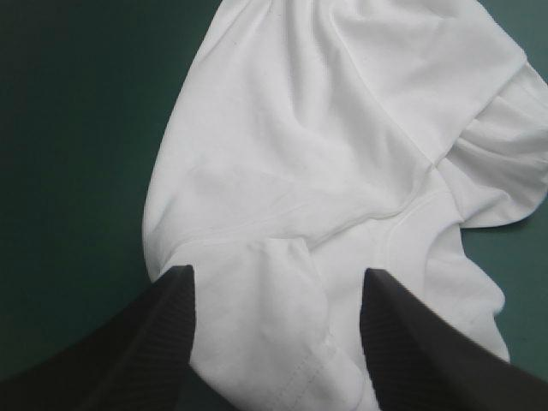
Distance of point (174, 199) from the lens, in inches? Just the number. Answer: 10.4
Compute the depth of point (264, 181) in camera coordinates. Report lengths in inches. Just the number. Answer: 10.6
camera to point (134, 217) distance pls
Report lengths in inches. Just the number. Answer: 10.6
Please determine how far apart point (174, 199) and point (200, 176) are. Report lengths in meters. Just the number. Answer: 0.023
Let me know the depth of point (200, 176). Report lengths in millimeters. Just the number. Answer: 275
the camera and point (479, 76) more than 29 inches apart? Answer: no
